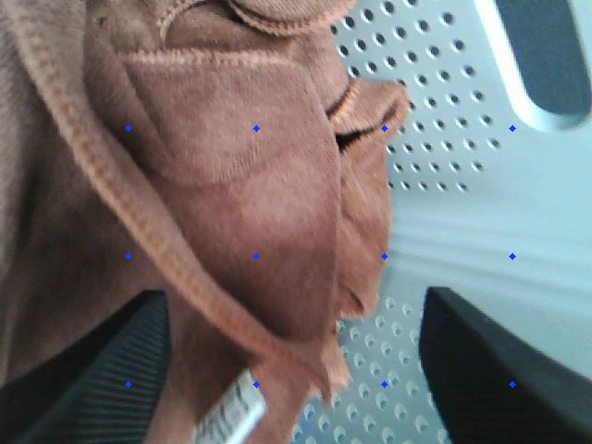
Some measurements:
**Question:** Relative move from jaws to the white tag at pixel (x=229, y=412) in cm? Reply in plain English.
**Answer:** In the tool frame, the white tag at pixel (x=229, y=412) is offset from the fingertips by 2.0 cm left, 4.1 cm down and 1.0 cm forward.

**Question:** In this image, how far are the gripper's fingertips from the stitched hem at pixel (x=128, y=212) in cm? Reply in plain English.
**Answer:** From the fingertips, the distance to the stitched hem at pixel (x=128, y=212) comes to 5.1 cm.

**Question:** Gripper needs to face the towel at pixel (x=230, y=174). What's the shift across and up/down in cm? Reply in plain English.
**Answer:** To center the towel at pixel (x=230, y=174) on the tool axis, the gripper moves 2.1 cm left and 2.4 cm up.

